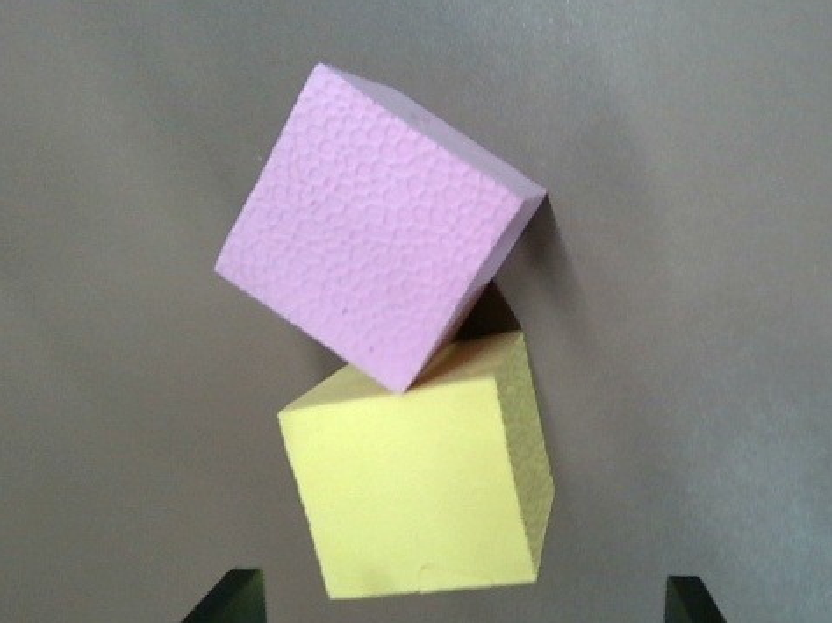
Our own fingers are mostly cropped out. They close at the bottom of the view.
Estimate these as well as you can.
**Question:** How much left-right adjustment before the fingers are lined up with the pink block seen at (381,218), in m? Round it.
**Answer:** left: 0.02 m

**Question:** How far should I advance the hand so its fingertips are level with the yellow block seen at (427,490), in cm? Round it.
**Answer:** around 2 cm

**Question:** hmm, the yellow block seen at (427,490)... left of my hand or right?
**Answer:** left

